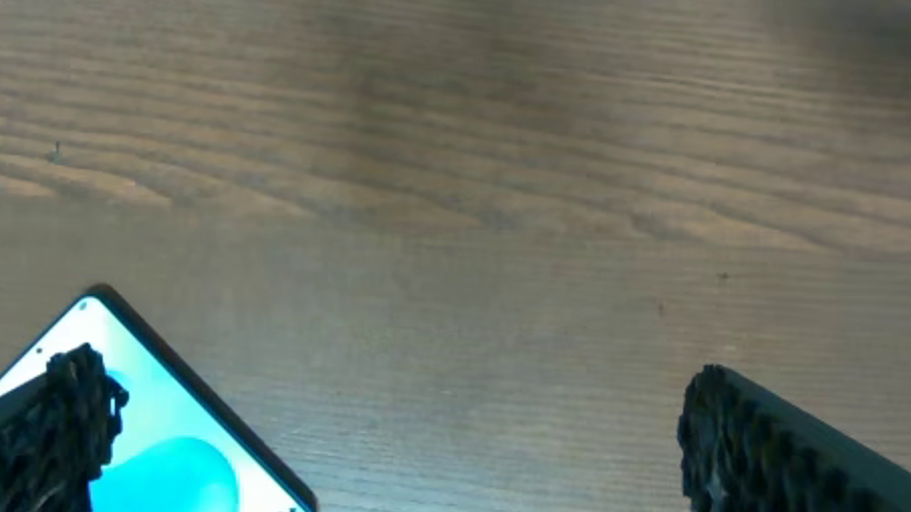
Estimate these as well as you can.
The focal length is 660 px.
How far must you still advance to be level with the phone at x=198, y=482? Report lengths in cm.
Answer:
13.5 cm
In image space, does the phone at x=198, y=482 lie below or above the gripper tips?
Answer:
below
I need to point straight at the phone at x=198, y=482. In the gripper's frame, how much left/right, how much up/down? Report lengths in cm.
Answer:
9.1 cm to the left, 18.7 cm down
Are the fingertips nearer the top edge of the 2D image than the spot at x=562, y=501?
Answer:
yes
